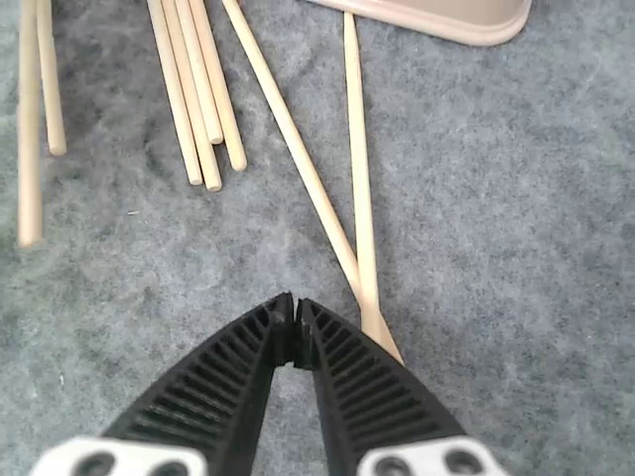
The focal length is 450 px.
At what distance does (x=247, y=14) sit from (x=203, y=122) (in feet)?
0.176

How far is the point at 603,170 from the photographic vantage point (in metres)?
0.160

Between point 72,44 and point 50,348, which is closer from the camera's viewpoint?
point 50,348

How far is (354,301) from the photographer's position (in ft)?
0.492

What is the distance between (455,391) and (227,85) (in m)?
0.138

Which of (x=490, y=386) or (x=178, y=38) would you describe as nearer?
(x=490, y=386)

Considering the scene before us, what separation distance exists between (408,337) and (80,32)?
179mm

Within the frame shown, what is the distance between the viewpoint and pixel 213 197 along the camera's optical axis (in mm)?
163

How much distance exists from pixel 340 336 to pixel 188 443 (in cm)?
4.5

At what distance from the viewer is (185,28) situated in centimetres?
18.0

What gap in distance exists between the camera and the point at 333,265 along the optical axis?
15.4 centimetres

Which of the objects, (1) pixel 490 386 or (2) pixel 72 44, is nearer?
(1) pixel 490 386

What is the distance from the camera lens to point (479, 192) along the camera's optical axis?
159 millimetres

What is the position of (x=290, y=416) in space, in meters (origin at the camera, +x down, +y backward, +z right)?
(0.056, -0.142, -0.012)

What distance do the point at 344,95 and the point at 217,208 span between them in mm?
65

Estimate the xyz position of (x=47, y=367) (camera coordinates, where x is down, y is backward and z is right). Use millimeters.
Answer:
(43, -149, -93)

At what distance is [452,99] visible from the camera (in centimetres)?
17.0

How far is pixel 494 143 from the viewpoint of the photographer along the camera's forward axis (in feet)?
0.539

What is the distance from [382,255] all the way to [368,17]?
9.9 centimetres

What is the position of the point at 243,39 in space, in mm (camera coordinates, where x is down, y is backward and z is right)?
(-78, -176, -33)

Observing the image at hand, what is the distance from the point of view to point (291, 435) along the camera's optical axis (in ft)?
0.459
